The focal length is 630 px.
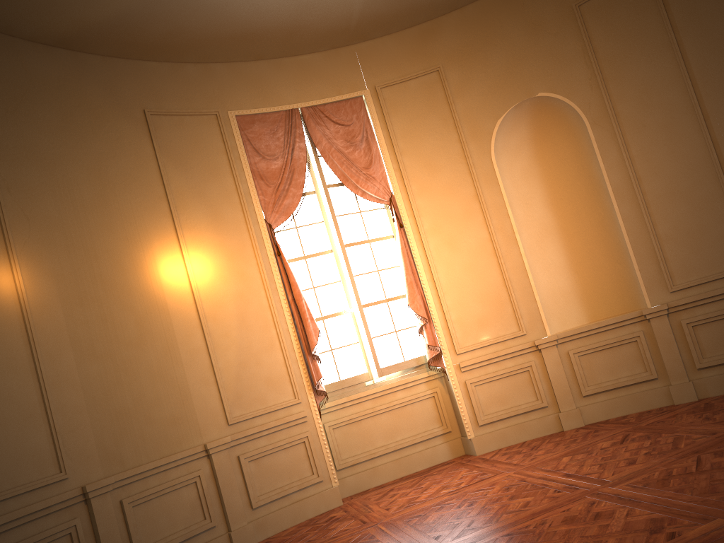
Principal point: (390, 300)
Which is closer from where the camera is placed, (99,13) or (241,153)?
(99,13)

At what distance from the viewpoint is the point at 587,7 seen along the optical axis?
5.78 m

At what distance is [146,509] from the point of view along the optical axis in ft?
14.8

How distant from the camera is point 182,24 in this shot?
522 cm

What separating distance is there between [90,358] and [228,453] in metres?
1.30

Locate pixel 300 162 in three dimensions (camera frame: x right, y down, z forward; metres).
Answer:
(-0.87, -1.33, 6.06)

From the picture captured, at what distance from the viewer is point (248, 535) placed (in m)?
4.98

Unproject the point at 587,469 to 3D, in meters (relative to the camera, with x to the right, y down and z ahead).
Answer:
(1.36, 1.17, 4.33)

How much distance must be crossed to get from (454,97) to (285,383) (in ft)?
10.7

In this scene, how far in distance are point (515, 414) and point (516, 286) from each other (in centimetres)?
123

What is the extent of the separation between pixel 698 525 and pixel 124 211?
14.9 feet

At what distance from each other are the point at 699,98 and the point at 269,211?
3.88 metres

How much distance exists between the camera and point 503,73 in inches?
242

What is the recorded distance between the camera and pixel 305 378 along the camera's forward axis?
567 centimetres

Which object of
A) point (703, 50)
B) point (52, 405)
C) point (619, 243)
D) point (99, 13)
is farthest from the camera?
point (619, 243)

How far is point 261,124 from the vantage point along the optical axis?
5.97m

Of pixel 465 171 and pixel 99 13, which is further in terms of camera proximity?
pixel 465 171

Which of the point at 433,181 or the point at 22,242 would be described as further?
the point at 433,181

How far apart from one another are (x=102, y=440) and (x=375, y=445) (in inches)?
98.4

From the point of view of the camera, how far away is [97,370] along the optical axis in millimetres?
4531

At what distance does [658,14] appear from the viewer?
17.8 feet

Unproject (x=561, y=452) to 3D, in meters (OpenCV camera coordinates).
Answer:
(1.38, 1.23, 5.07)

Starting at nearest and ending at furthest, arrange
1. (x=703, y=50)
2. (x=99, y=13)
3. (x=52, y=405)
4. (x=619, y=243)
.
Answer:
1. (x=52, y=405)
2. (x=99, y=13)
3. (x=703, y=50)
4. (x=619, y=243)
